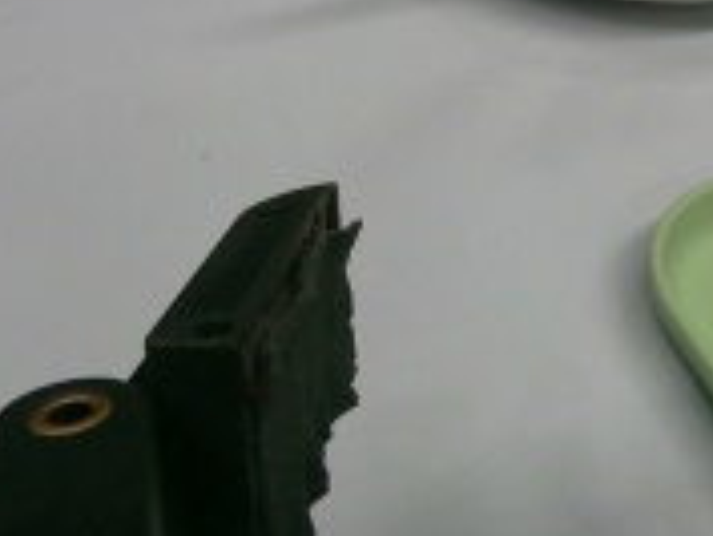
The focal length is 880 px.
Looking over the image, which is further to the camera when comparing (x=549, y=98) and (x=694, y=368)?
(x=549, y=98)

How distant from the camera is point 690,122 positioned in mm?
254

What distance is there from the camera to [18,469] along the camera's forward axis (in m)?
0.069

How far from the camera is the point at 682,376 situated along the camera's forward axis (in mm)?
194

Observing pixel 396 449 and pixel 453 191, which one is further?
pixel 453 191

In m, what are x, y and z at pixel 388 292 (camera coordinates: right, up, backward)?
(0.009, -0.006, -0.219)

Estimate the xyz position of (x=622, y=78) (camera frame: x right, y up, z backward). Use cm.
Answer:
(8.6, 6.1, -27.2)

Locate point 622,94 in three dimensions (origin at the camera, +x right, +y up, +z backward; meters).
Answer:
(0.085, 0.055, -0.267)

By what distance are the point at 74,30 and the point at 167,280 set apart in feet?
0.430

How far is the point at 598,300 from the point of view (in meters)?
0.212

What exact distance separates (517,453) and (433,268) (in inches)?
2.24

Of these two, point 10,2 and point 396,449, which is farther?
point 10,2

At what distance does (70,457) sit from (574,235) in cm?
17.8

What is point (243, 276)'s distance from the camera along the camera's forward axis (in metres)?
0.086

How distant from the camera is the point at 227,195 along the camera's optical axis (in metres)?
0.249

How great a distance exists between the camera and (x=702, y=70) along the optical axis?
271mm

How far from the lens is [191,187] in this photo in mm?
252

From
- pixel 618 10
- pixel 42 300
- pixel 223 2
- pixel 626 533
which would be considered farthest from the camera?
pixel 223 2

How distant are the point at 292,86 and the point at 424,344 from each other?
11.2 cm

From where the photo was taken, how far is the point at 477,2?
1.016 feet

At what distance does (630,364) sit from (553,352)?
0.018m

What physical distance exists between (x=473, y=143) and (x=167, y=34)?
12.0 centimetres

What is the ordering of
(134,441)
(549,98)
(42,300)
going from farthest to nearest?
(549,98)
(42,300)
(134,441)
